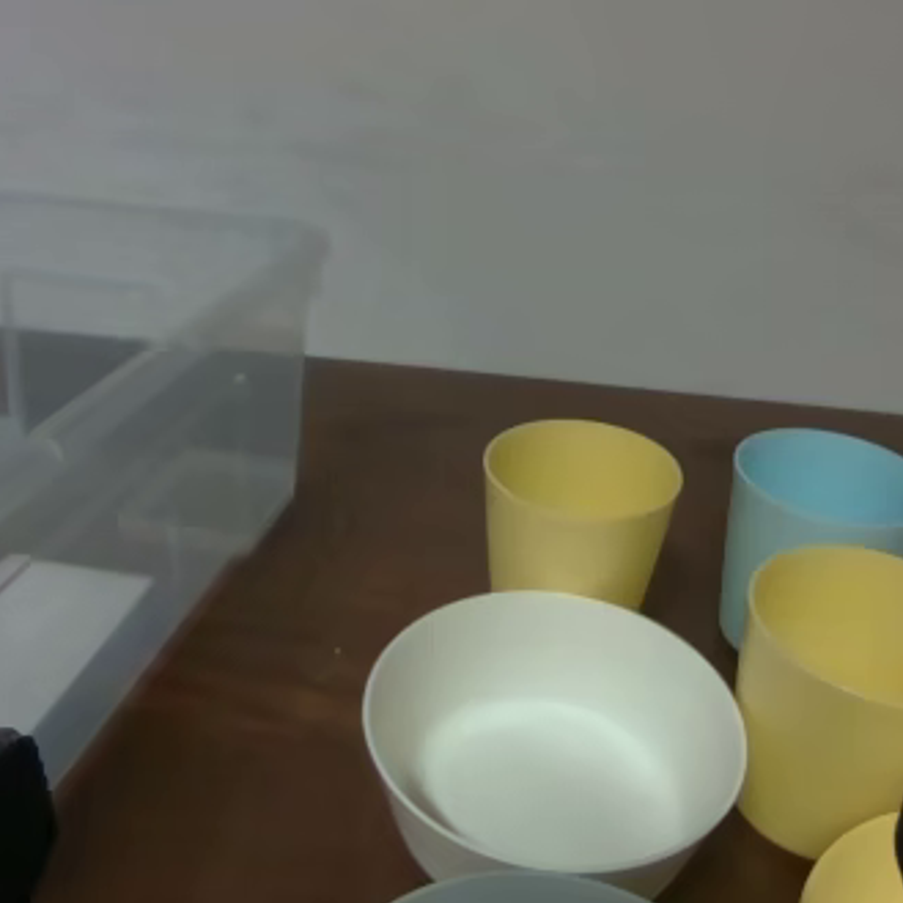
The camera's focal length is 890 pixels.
20 cm wide hole, the yellow cup at (583, 478) pass or not
Yes or no?

yes

From where this photo was taken, how far away is the yellow cup at (583, 478)? (Unit: cm) Just the number.

37.8

